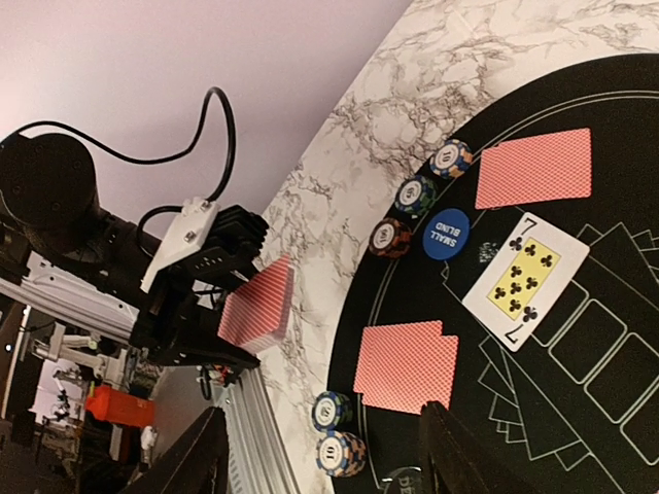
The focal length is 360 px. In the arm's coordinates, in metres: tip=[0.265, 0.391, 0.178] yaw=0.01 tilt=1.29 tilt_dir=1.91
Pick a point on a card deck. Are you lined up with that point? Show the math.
Card deck: pixel (539, 259)
Spot straight below the gripper: (519, 435)
Error right in the image ~ 0.048 m
Error up in the image ~ 0.111 m
Image right, in the arm's axes = (cos(yaw), sin(yaw)) = (cos(0.01), sin(0.01)) = (1.000, 0.010)
Image up, in the arm's axes = (-sin(yaw), cos(yaw)) = (-0.010, 1.000)
Move = error right * image right + error up * image up = 0.048 * (1.000, 0.010) + 0.111 * (-0.010, 1.000) = (0.047, 0.111) m
New position = tip + move = (0.265, 0.391) + (0.047, 0.111) = (0.312, 0.502) m
Length of the move = sqrt(0.047**2 + 0.111**2) = 0.121 m
Lined up (within 0.02 m)? 0.121 >= 0.02, so no
